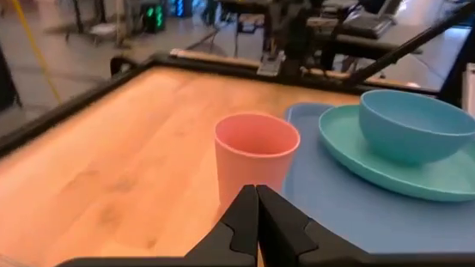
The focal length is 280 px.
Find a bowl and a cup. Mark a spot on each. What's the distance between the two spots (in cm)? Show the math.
Bowl: pixel (405, 137), depth ≈ 34.8 cm
Cup: pixel (256, 137), depth ≈ 29.1 cm
Offset in the image plane ≈ 19.5 cm
Depth offset = 34.8 - 29.1 = 5.7 cm
Total distance = sqrt(offset in the image plane^2 + depth offset^2) = sqrt(19.5^2 + 5.7^2) = 20.3 cm
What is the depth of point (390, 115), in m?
0.420
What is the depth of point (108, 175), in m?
0.350
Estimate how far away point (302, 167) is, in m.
0.388
